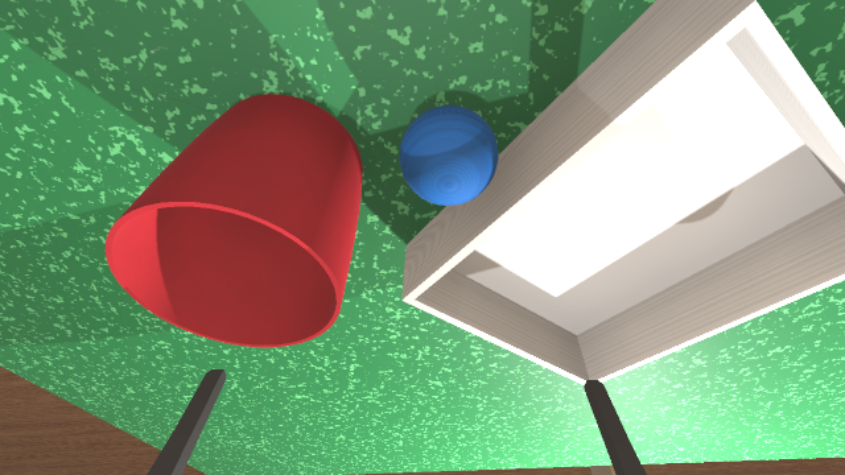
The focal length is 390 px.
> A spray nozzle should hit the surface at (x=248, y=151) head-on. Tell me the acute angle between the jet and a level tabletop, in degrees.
1 deg
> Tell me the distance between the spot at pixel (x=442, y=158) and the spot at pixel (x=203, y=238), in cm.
11.1 cm
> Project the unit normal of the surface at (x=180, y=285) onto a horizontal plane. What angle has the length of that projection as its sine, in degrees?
89 deg
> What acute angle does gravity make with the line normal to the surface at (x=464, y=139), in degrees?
53 deg
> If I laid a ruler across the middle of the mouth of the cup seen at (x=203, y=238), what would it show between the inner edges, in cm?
7.2 cm
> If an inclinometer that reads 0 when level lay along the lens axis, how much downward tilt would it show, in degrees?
46 deg
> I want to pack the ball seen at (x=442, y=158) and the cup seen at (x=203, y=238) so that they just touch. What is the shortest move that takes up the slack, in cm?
2.0 cm
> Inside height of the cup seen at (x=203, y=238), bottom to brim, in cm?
7.3 cm
